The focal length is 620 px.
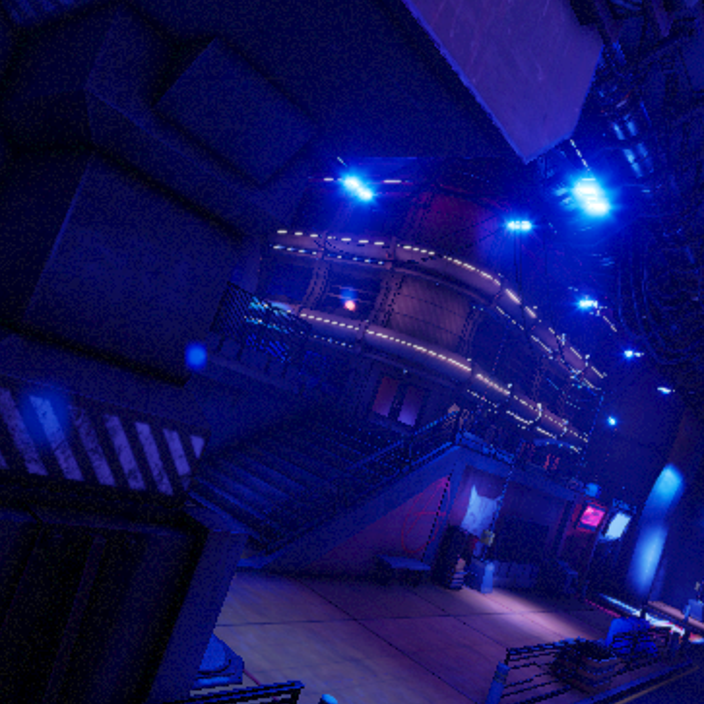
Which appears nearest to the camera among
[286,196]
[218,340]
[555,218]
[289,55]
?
[289,55]

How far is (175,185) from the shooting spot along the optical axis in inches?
250

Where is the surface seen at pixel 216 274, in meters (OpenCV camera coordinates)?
(-1.61, -0.92, 7.11)

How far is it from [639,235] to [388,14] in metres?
13.4

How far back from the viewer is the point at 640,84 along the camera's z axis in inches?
420

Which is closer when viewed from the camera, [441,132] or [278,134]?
[441,132]

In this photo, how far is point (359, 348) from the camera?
31733 millimetres

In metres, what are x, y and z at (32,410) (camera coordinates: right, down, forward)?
(-2.99, 0.54, 5.51)

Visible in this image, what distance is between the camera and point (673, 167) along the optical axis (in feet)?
44.0

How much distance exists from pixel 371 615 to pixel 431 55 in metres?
13.9

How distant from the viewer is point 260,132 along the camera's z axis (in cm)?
643

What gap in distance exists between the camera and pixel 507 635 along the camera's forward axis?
62.5ft

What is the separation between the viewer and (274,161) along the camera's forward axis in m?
6.80

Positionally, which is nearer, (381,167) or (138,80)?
(138,80)

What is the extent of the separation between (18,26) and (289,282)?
31.1 meters

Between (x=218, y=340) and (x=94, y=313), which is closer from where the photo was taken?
(x=94, y=313)

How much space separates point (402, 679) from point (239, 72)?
37.1 feet

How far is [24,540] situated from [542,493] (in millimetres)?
26945

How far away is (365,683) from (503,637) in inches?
333

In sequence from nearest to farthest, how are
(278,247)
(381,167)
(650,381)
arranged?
1. (381,167)
2. (278,247)
3. (650,381)

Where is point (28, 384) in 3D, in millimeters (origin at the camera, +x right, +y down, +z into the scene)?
(-2989, 298, 5425)

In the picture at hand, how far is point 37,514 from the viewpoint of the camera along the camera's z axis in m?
5.36

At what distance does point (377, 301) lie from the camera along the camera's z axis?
32881 mm
